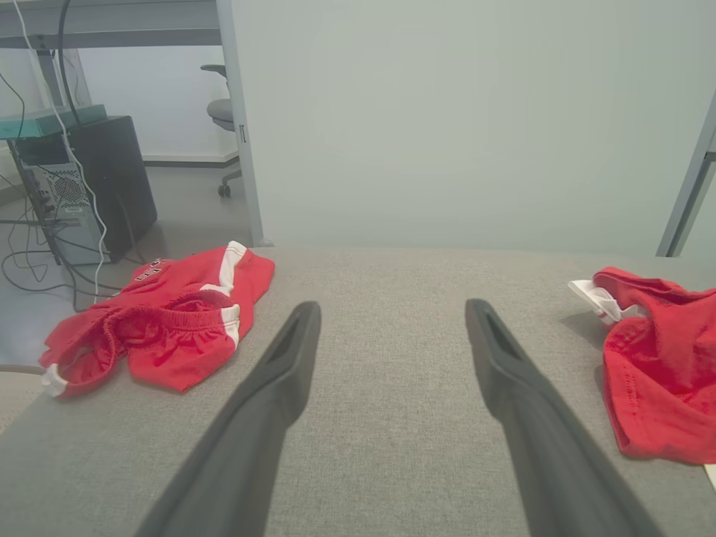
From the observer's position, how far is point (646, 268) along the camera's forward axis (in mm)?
469

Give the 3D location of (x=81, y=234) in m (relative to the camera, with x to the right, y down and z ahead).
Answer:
(-0.958, -0.117, 1.363)

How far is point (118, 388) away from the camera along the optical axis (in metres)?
0.329

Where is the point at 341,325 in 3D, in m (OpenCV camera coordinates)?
(-0.016, 0.059, 0.376)

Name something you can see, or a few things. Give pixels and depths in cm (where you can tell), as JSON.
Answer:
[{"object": "dark computer tower", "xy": [101, 187], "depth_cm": 141.0}, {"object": "office chair", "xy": [221, 112]}]

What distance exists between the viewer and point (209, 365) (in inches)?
12.71

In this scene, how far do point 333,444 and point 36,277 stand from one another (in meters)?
1.655

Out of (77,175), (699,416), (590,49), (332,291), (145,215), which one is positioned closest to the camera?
(699,416)

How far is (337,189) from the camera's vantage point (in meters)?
0.873

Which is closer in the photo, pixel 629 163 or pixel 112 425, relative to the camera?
pixel 112 425

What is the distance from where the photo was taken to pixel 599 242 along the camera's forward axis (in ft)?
2.735

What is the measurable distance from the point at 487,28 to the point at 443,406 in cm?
72.0

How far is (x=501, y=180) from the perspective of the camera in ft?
2.641

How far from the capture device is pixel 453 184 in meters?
0.826

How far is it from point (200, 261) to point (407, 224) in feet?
1.745

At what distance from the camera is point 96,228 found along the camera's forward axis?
1.360 meters

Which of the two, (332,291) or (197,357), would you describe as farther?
(332,291)

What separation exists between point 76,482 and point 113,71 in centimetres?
342.7
